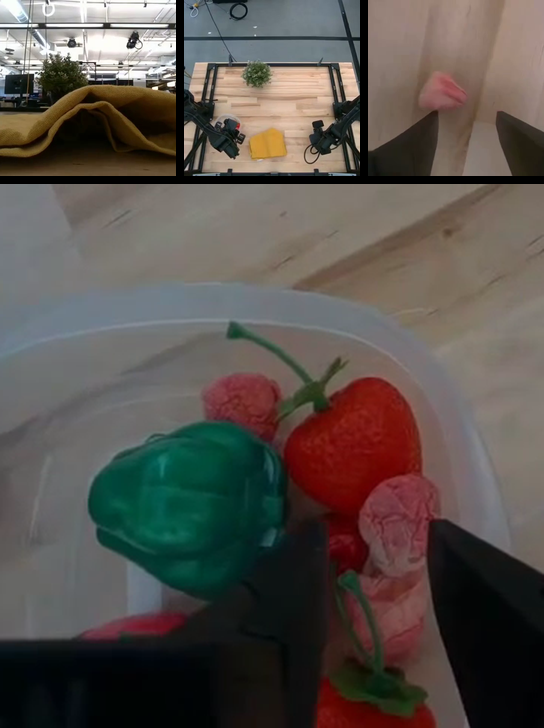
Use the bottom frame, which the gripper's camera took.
The gripper's remaining advance to be level with the red strawberry seen at 352,443 is 2.1 cm.
To face the red strawberry seen at 352,443 head-on, the hand should translate 0.5 cm to the left and 1.7 cm up.
